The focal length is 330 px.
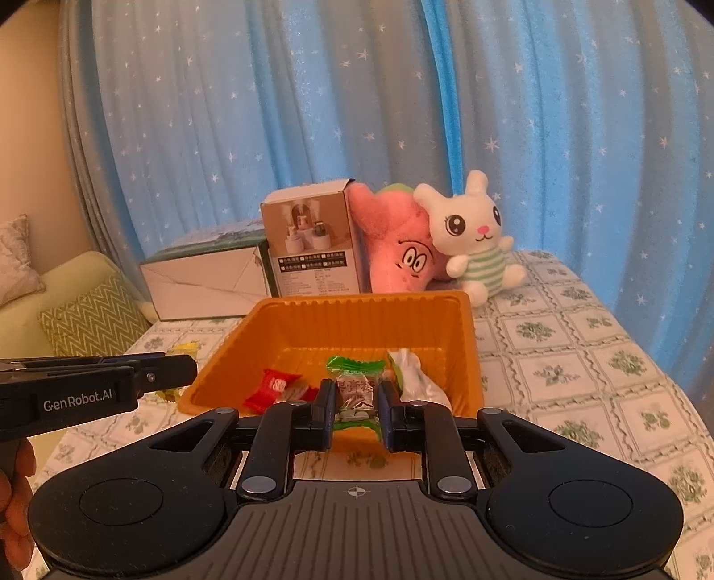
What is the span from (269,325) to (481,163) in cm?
48.7

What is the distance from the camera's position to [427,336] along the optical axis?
39.9cm

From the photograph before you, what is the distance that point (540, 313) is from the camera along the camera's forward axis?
1.392 ft

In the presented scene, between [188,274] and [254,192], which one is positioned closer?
[188,274]

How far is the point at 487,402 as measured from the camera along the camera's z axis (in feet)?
1.030

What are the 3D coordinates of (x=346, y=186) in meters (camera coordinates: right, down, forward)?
(-0.015, -0.184, 0.483)

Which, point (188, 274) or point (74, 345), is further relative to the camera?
point (74, 345)

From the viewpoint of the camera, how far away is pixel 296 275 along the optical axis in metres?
0.530

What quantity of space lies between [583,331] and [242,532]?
457mm

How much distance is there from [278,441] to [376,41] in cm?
70.7

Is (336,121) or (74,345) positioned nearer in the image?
(336,121)

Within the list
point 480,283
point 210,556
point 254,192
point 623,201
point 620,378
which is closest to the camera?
point 210,556

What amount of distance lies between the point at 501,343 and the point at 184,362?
0.354 meters

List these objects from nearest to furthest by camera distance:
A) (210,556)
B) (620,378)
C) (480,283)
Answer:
(210,556)
(620,378)
(480,283)

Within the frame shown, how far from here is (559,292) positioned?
461 mm

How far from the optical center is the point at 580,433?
0.252 m

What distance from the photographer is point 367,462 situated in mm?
281

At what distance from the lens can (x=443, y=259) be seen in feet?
1.676

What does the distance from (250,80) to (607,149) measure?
85.7cm

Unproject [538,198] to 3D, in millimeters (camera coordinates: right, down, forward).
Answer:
(367, -221, 575)

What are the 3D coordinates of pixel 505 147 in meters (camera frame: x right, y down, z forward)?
(0.285, -0.306, 0.538)

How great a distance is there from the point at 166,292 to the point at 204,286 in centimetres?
9.6

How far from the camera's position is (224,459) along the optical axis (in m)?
0.073
